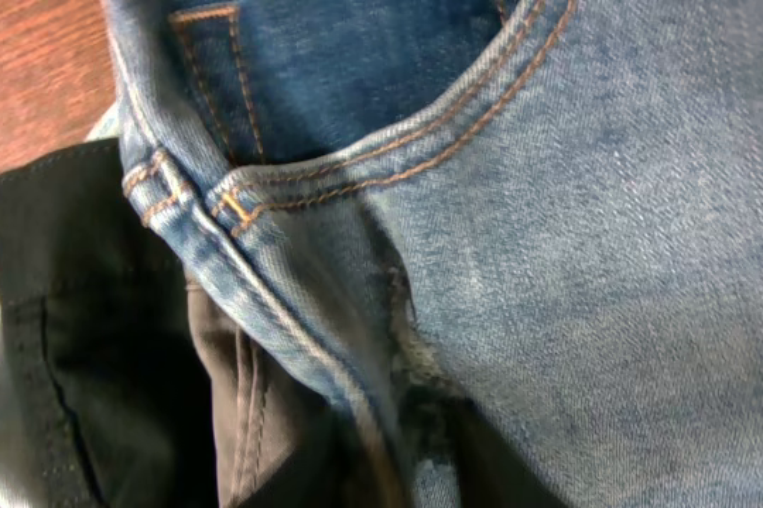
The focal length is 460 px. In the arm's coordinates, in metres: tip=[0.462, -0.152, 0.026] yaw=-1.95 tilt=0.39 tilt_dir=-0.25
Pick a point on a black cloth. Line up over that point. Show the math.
Black cloth: at (72, 325)
Where the gripper would land: (404, 420)
Offset right in the image ≈ -0.079 m
Offset up in the image ≈ 0.017 m
Image right, in the arm's axes = (cos(yaw), sin(yaw)) = (cos(-1.95), sin(-1.95)) = (-0.370, -0.929)
Image up, in the arm's axes = (-sin(yaw), cos(yaw)) = (0.929, -0.370)
Move = offset right * image right + offset up * image up = -0.079 * (-0.370, -0.929) + 0.017 * (0.929, -0.370) = (0.045, 0.067) m
Goal = tip + move = (0.462, -0.152) + (0.045, 0.067) = (0.507, -0.085) m
Distance to move = sqrt(0.045^2 + 0.067^2) = 0.081 m
Lined up before moving (within 0.02 m)? 0.081 >= 0.02, so no
